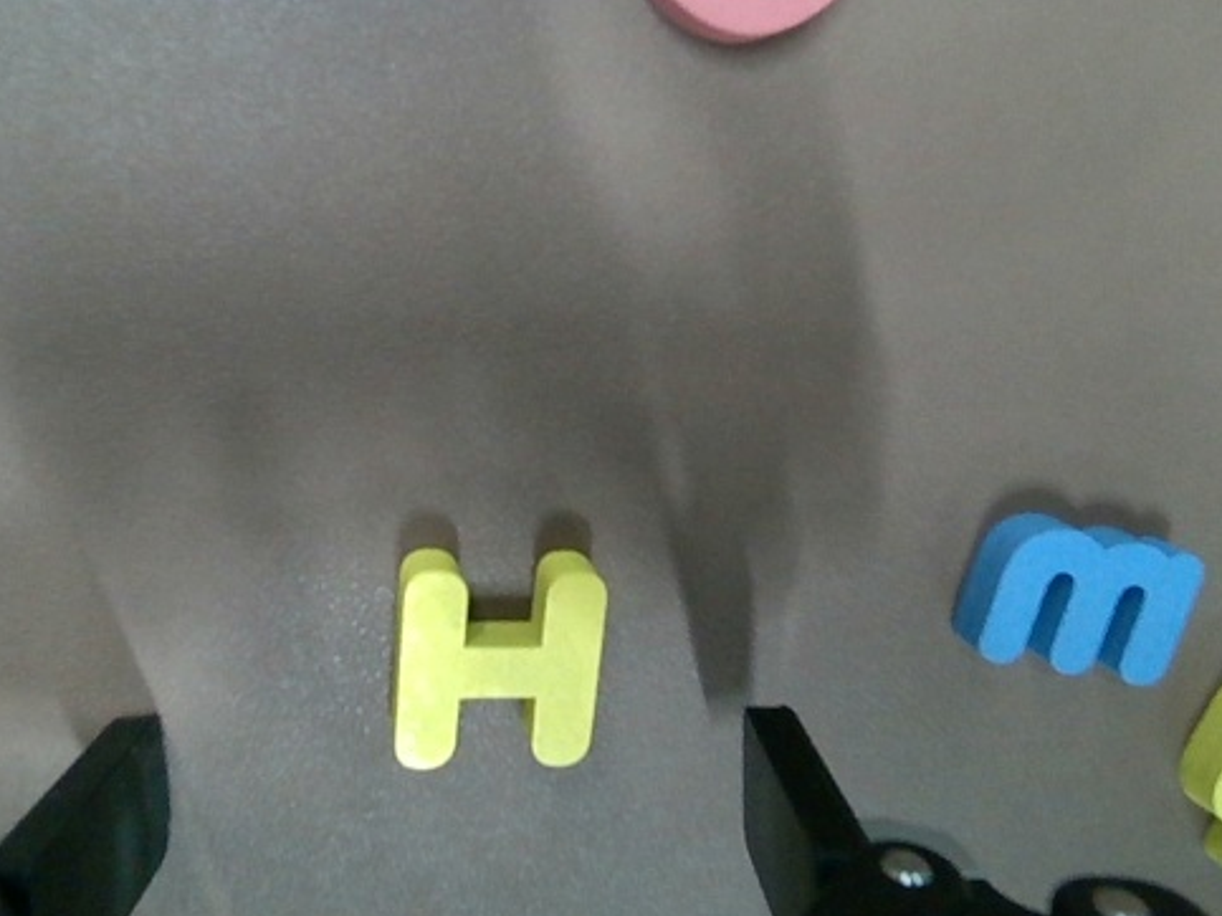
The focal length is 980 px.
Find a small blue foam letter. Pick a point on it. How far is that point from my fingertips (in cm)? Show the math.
Where the fingertips would meet: at (456, 722), depth: about 16.4 cm
Small blue foam letter: at (1076, 595), depth: about 15.5 cm
Forward = object depth - fingertip depth = 15.5 - 16.4 = -0.9 cm
Right of the fingertips: about 9.9 cm
Down from the fingertips: about -2.3 cm
Distance = sqrt(forward^2 + right^2 + down^2) = sqrt((-0.9)^2 + 9.9^2 + (-2.3)^2) = 10.2 cm
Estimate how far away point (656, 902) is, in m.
0.164
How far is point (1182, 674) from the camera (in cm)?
17.1
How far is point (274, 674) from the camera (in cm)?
14.5
